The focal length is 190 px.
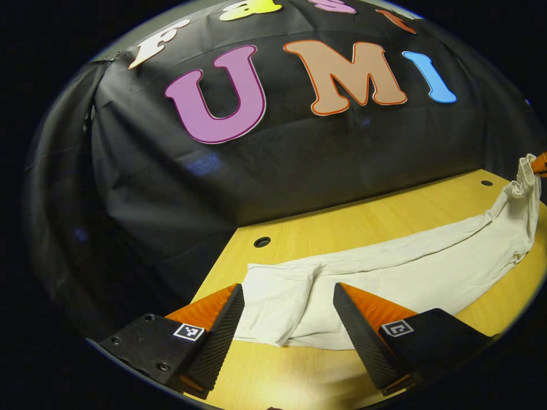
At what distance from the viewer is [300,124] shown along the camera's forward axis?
43.9 cm

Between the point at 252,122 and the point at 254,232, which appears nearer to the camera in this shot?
the point at 252,122

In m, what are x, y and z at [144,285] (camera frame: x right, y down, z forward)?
(-0.490, 0.329, 0.489)

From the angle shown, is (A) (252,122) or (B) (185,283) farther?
(B) (185,283)

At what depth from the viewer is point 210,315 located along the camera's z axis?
0.089 meters

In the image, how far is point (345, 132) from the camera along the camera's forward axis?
441 millimetres

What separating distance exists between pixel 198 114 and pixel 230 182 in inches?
10.26

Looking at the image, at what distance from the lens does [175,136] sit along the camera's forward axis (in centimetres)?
46.4

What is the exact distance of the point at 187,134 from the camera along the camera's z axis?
0.466m

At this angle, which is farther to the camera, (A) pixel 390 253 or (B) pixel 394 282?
(A) pixel 390 253

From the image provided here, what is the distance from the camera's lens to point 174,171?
0.521 metres

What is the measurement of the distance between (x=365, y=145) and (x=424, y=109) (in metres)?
0.284

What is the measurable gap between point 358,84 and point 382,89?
0.252ft

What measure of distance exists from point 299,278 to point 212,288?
0.745 feet

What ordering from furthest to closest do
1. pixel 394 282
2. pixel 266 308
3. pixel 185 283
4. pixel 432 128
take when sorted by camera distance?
pixel 185 283 > pixel 432 128 > pixel 266 308 > pixel 394 282

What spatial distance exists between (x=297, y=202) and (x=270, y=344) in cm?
46.5

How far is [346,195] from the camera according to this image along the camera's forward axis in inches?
21.67

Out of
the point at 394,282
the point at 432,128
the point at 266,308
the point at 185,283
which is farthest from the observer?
the point at 185,283

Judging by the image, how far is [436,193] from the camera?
0.411 m

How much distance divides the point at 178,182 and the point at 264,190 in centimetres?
28.9

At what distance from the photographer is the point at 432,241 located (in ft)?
0.815

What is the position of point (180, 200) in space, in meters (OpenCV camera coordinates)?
(-0.318, -0.020, 0.569)

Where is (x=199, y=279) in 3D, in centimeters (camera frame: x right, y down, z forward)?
(-31.2, 34.7, 65.3)
